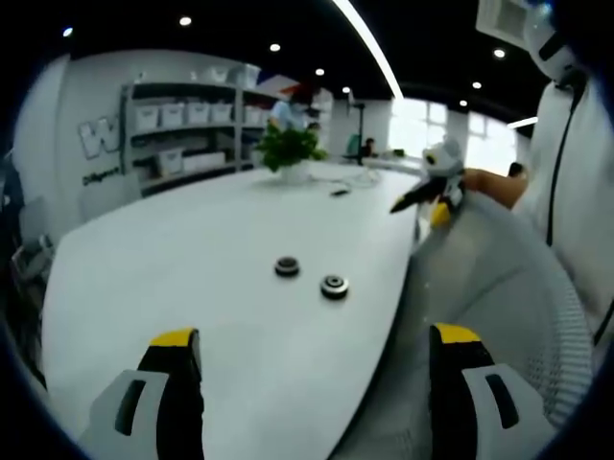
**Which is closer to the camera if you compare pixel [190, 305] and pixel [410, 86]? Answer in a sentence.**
Pixel [190, 305] is nearer.

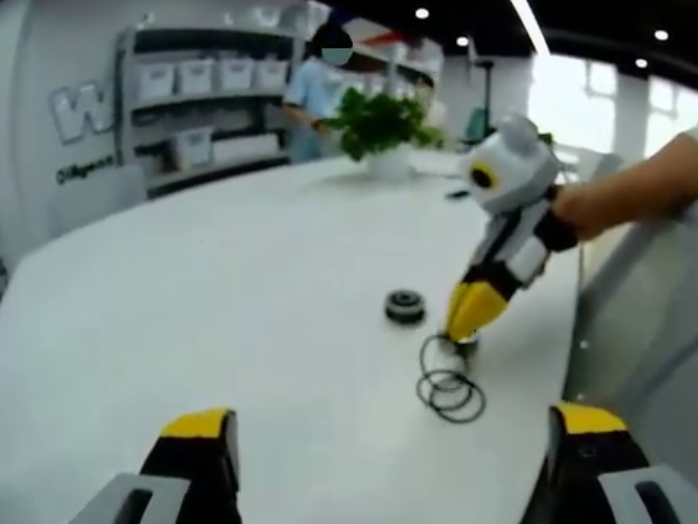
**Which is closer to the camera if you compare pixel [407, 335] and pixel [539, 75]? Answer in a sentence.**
Pixel [407, 335] is nearer.

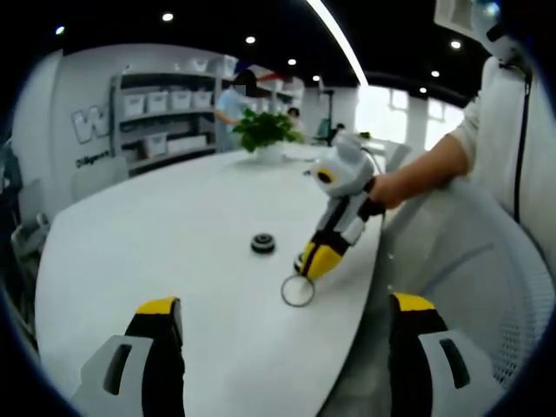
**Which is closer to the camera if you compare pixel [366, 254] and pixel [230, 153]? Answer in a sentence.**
Pixel [366, 254] is nearer.

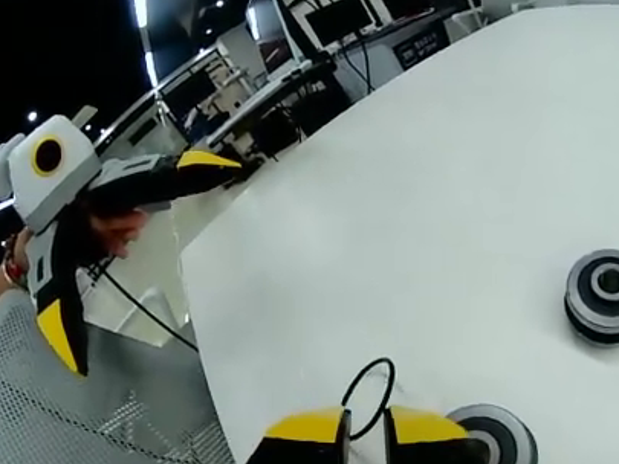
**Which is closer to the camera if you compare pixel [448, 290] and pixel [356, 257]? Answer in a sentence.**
Pixel [448, 290] is nearer.

